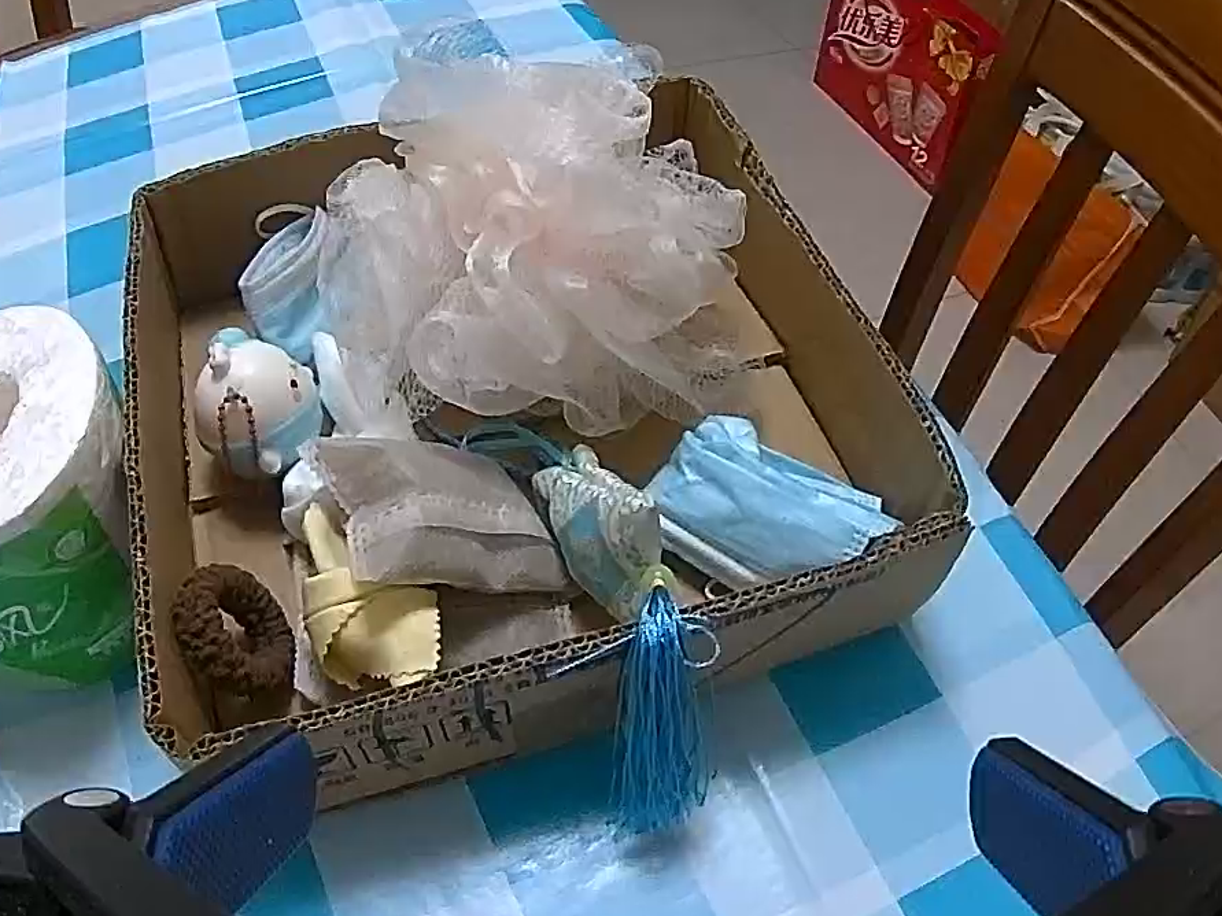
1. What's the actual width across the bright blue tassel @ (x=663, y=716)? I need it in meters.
0.025 meters
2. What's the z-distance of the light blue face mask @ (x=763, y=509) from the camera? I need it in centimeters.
33.4 centimeters
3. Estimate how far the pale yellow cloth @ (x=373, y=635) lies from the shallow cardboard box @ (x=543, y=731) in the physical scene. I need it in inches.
2.4 inches
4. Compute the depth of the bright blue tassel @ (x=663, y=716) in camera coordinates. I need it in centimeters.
27.9 centimeters
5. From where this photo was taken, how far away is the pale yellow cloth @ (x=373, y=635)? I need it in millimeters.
297 millimeters
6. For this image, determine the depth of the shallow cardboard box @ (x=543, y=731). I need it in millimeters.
311 millimeters
